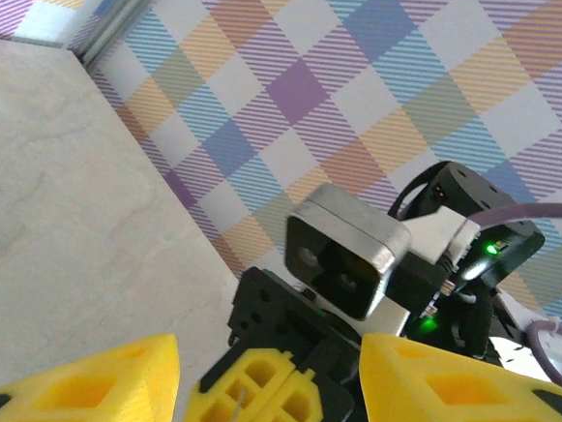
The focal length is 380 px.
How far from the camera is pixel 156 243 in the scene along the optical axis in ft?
2.046

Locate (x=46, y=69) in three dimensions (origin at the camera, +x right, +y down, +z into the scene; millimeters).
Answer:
(-405, -245, 634)

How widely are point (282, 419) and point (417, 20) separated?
65.9cm

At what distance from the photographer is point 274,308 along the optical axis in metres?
0.182

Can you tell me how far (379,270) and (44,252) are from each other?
46.0 cm

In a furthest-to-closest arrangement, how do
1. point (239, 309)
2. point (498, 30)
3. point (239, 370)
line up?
1. point (498, 30)
2. point (239, 309)
3. point (239, 370)

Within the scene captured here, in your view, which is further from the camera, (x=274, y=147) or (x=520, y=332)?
(x=274, y=147)

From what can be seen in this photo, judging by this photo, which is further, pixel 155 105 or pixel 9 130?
pixel 155 105

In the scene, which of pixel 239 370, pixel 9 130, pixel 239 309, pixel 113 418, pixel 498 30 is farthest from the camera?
pixel 498 30

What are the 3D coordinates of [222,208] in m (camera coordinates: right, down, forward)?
(-0.124, -0.005, 0.806)

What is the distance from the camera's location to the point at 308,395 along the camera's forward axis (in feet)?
0.483

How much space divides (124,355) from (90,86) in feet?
2.505

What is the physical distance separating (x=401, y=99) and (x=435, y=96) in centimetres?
5.4

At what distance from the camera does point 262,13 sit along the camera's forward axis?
68.4 cm

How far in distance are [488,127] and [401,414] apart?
0.683 metres

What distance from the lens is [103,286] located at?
495mm

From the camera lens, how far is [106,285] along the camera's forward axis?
19.72 inches

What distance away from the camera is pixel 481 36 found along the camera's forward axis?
60.8 cm

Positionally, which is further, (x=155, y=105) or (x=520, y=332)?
(x=155, y=105)

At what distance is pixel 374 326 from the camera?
6.63 inches

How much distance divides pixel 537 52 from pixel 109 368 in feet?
2.396

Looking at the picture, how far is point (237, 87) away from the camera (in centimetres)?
73.2

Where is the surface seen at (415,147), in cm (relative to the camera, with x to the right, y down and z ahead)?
(23.8, -11.2, 68.1)
